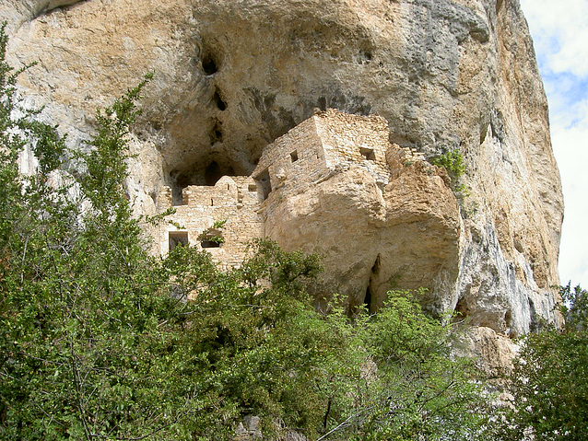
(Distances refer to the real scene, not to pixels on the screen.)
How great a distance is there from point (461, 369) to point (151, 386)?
634 centimetres

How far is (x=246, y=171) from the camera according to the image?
55.3 ft

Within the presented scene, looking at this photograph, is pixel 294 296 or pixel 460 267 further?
pixel 460 267

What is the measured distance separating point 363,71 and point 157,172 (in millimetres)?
5128

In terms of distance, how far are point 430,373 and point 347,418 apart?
2782 mm

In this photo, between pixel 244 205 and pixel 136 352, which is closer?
pixel 136 352

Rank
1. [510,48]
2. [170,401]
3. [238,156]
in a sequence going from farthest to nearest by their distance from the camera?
[510,48] → [238,156] → [170,401]

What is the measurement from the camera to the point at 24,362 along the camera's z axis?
21.9 ft

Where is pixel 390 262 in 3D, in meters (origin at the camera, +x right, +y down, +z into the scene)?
(1.91, 0.84, 13.46)

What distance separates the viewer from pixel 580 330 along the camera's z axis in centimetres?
1242

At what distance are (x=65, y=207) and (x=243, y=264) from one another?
2.69 metres

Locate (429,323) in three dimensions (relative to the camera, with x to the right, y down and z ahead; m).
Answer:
(2.64, 2.00, 13.18)

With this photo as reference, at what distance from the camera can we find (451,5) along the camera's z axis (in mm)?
16050

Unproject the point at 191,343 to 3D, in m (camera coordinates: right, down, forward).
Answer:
(-1.32, 1.58, 8.70)

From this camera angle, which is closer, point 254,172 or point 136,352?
point 136,352

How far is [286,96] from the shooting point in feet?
50.7

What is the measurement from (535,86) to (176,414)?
20.8 meters

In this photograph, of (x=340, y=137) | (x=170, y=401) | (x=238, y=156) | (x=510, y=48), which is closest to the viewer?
(x=170, y=401)

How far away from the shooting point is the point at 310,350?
29.5 feet

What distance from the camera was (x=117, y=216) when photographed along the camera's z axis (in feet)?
29.1

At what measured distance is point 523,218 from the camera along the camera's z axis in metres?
19.4

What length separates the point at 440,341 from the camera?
1262 cm

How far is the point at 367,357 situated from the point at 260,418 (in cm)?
328
